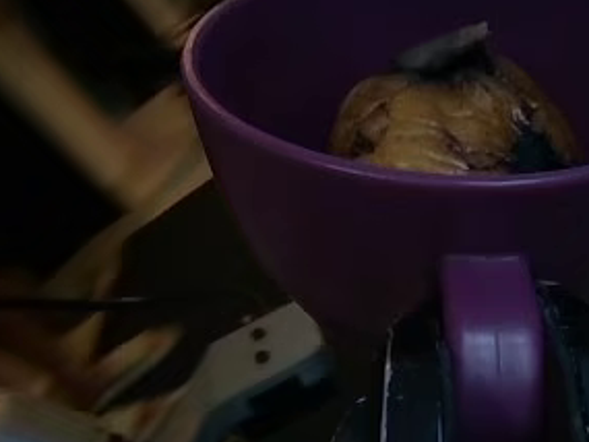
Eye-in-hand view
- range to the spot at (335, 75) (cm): 18.1
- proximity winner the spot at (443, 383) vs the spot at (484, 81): spot at (443, 383)
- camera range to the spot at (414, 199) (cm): 9.9
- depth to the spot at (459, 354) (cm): 8.9
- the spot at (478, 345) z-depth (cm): 8.8
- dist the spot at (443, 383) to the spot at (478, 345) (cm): 0.9
